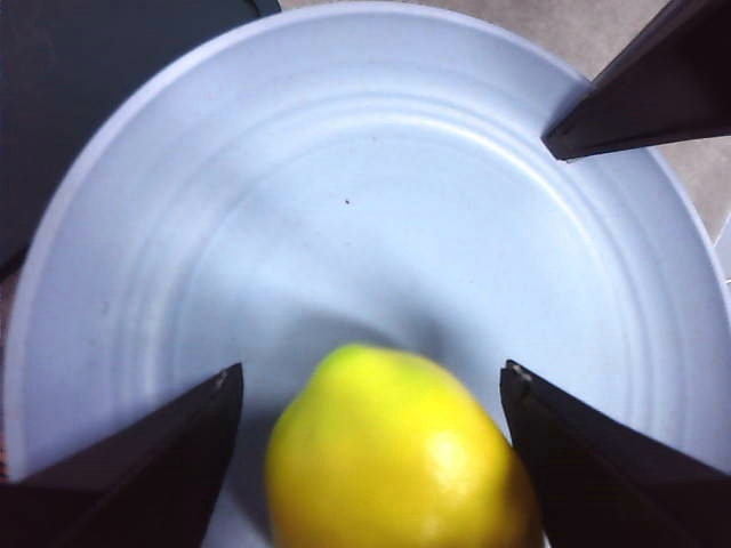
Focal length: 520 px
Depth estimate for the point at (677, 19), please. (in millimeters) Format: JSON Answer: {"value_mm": 132}
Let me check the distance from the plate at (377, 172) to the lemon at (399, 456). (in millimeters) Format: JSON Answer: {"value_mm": 100}
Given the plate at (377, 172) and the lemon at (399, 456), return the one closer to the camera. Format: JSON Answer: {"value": "lemon"}
